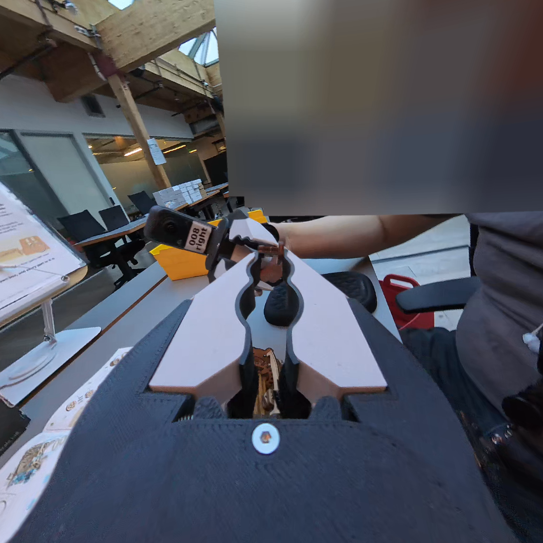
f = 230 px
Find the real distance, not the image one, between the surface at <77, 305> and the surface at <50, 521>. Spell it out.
Three hundred ninety-two centimetres
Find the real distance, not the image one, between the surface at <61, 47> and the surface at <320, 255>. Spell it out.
Five hundred eighty-four centimetres
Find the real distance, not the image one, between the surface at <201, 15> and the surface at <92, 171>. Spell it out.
Three hundred twenty-six centimetres
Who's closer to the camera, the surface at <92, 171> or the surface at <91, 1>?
The surface at <91, 1>
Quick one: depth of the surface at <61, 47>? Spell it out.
Three hundred seventy-three centimetres
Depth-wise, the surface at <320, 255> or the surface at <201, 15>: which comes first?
The surface at <320, 255>
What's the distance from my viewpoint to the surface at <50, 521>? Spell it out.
Four centimetres
